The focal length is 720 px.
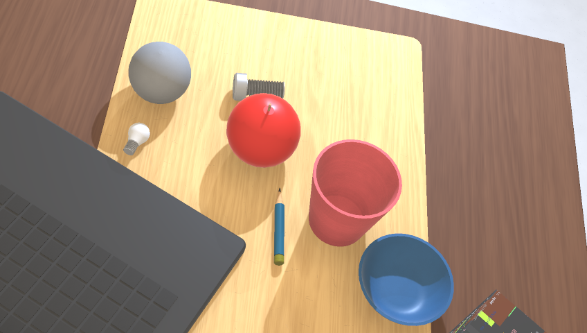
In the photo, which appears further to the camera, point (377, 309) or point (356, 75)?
point (356, 75)

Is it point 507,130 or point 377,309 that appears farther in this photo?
point 507,130

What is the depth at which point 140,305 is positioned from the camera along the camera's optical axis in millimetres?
656

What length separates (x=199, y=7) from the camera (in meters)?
0.877

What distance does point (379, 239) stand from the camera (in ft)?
2.357

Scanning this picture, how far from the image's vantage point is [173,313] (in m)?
0.659

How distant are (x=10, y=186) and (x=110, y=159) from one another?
0.099m

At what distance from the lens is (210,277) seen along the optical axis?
0.683m

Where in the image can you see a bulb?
(136, 137)

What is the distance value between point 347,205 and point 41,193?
0.311 meters

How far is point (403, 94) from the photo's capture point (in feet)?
2.830

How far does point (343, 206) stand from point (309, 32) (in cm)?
24.6

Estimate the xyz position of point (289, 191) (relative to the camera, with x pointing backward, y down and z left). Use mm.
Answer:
(-763, 27, 4)

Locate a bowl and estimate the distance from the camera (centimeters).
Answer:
(405, 279), 72.8 centimeters

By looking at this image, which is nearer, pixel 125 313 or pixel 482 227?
pixel 125 313

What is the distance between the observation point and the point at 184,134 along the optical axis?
777 millimetres

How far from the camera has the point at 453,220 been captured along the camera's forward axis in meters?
0.782

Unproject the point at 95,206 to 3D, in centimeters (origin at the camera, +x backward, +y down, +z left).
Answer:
(-70.1, 3.9, 19.4)

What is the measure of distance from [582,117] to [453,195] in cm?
115.0

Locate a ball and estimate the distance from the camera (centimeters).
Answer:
(159,72), 74.0 centimeters

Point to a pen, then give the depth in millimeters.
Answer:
(279, 231), 724 millimeters
